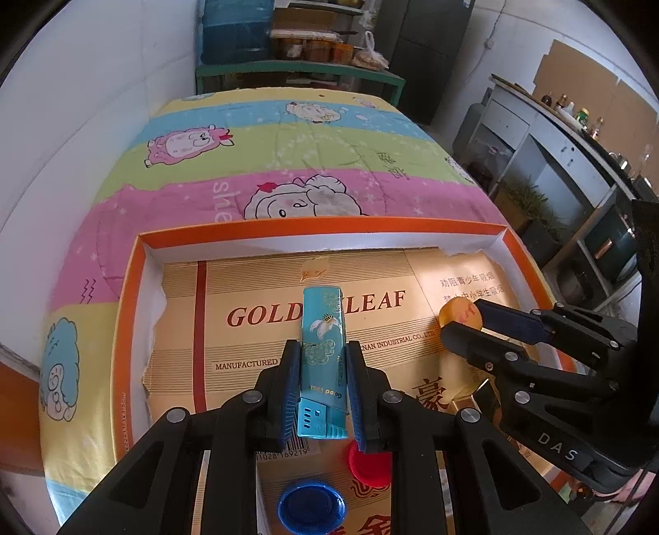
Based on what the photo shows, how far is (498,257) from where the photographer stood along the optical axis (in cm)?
20.1

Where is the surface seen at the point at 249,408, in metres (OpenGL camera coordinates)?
(-0.024, -0.040, -0.071)

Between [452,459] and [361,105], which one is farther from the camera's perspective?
[361,105]

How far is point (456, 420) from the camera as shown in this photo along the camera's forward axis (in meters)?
0.064

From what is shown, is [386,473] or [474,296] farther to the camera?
[474,296]

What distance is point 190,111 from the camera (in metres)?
0.313

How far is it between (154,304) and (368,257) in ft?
0.473

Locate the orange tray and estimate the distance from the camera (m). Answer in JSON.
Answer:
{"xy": [313, 226], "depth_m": 0.152}

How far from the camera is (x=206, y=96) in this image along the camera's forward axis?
1.191 ft

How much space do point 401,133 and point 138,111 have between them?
0.438 metres

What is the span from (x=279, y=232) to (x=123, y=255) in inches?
4.86

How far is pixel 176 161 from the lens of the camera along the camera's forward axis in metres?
0.220

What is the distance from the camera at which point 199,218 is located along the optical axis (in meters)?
0.178

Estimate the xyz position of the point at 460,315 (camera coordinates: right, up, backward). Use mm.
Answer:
(82, -21, -138)

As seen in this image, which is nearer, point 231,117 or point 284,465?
point 284,465

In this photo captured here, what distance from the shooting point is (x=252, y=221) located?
0.452 feet

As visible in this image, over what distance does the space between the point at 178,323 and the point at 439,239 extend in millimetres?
193

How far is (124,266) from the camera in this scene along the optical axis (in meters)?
0.141
